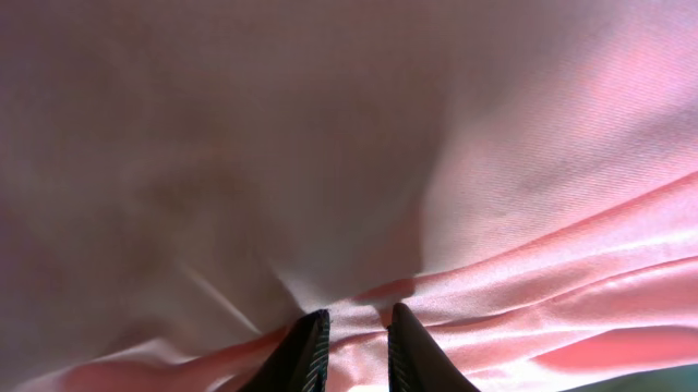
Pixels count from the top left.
**I need to line up with the fabric located at 281,158. How far sideways? A rough figure will do.**
14mm left

**depth from camera for the fabric located at 281,158
A. 34mm B. 7mm C. 74mm D. 16mm**
C. 74mm

